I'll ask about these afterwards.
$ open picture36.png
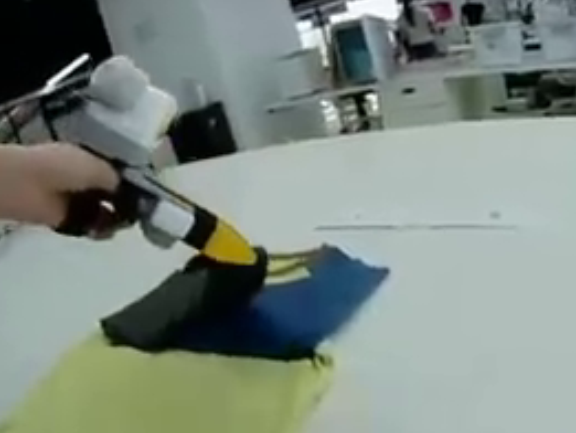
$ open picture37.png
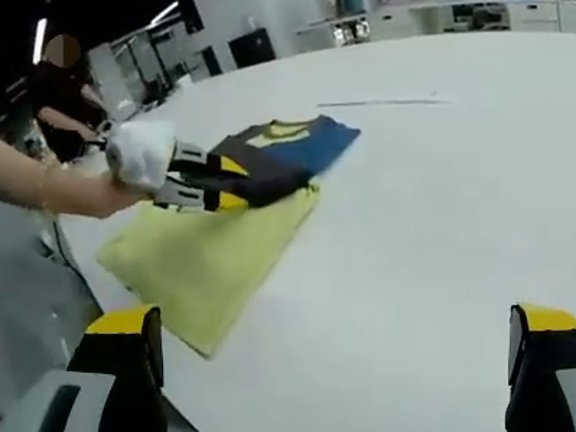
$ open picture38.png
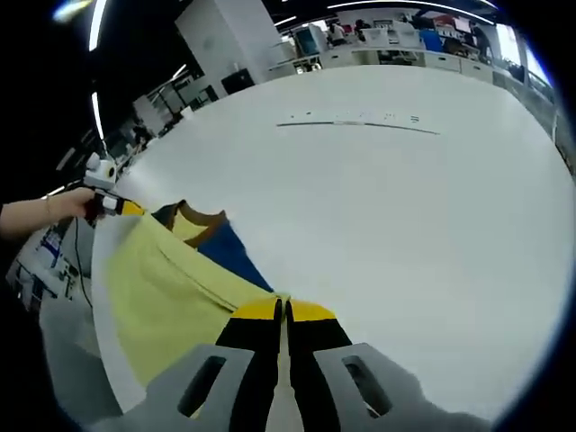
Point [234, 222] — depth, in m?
0.21
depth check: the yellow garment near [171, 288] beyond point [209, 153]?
no
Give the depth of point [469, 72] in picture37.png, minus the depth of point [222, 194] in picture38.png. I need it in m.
0.24
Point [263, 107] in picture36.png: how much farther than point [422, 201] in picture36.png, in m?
2.63
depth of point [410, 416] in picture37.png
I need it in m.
0.16
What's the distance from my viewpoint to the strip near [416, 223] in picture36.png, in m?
0.59
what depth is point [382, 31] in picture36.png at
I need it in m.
2.47
